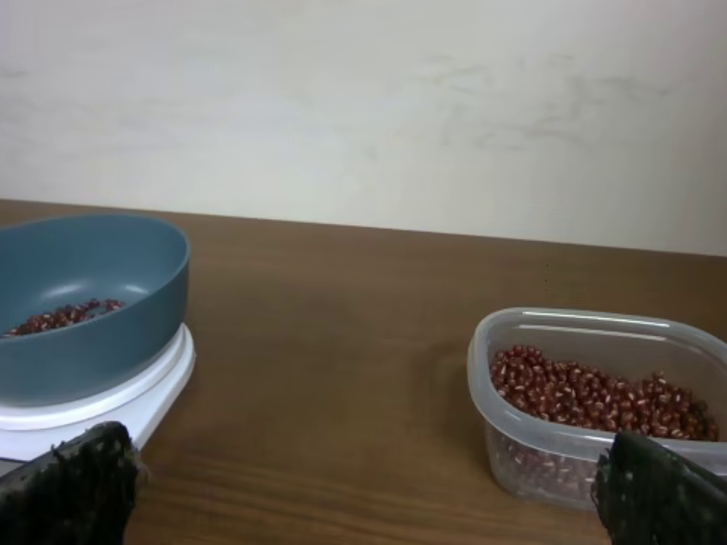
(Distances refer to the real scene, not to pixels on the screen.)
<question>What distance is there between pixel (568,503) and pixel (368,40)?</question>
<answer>47.8 centimeters</answer>
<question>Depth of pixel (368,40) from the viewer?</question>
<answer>53.5 centimeters</answer>
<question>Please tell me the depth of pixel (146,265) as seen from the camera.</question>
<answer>39.2 centimeters</answer>
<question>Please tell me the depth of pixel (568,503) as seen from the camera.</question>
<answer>27.0 centimeters</answer>
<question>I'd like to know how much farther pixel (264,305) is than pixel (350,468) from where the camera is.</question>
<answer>16.5 centimeters</answer>
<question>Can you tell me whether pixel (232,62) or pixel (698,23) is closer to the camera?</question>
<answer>Pixel (698,23)</answer>
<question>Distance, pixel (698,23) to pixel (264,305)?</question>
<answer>50.9 centimeters</answer>
